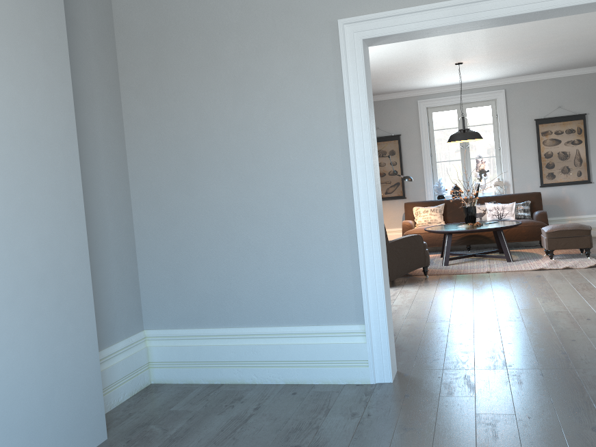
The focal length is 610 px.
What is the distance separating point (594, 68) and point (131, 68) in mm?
8307

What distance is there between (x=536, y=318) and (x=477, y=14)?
8.64ft

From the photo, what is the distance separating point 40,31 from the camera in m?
2.90

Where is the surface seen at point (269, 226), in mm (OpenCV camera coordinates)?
(-178, 19, 3844)

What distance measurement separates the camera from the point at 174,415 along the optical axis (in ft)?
11.4

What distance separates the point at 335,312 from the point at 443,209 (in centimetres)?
651

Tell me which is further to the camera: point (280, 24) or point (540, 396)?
point (280, 24)

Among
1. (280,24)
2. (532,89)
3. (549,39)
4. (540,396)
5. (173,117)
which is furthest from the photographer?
(532,89)

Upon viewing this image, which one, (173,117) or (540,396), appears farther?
(173,117)

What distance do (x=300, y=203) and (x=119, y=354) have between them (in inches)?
58.0

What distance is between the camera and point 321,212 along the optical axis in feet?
12.3

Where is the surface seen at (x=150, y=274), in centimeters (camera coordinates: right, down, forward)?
(-100, 34, 410)

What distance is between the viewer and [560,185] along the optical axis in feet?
32.8

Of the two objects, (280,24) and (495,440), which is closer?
(495,440)

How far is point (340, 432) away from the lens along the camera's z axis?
9.93 feet

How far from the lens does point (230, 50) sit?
3822mm

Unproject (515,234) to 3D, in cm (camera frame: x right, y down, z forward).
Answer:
(322, 15, 900)

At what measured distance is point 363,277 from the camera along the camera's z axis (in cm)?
366

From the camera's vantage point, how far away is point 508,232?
9.04m

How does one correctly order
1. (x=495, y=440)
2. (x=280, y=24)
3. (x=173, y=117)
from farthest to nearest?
1. (x=173, y=117)
2. (x=280, y=24)
3. (x=495, y=440)

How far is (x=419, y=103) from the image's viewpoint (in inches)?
414

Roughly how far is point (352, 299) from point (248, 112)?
1.34 meters

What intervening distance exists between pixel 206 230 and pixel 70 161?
1126mm
